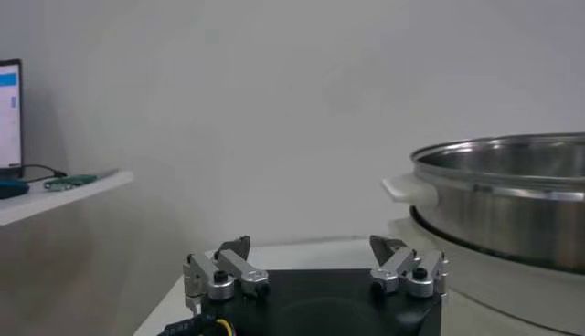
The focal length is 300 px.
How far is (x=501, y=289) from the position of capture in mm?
264

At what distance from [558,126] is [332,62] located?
0.47m

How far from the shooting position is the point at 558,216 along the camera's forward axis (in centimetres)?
22.3

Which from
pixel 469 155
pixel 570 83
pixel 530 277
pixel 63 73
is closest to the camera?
pixel 530 277

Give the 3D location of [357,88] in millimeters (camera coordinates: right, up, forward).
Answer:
(129, 171, 621)

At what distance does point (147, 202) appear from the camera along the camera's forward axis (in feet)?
2.31

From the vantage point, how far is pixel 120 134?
26.89 inches

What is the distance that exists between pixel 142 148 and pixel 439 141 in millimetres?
654

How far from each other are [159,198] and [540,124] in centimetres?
83.4

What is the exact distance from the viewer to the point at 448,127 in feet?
2.03

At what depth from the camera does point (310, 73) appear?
0.62 m

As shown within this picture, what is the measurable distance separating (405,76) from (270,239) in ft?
1.51

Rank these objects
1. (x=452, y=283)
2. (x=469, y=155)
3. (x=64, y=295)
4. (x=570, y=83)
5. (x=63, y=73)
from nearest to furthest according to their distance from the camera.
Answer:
(x=452, y=283)
(x=469, y=155)
(x=570, y=83)
(x=63, y=73)
(x=64, y=295)

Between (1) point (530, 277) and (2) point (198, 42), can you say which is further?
(2) point (198, 42)

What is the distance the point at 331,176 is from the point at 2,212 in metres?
0.53

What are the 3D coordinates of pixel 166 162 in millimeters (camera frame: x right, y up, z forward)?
(-294, 18, 685)

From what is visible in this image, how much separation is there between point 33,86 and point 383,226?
86.1cm

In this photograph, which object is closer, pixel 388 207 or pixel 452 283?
pixel 452 283

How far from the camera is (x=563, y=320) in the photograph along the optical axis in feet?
0.78

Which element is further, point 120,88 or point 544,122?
point 120,88

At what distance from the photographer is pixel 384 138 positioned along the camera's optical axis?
635mm

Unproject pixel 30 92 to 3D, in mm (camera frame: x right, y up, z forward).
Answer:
(-612, 181, 687)

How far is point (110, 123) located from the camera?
0.68 meters
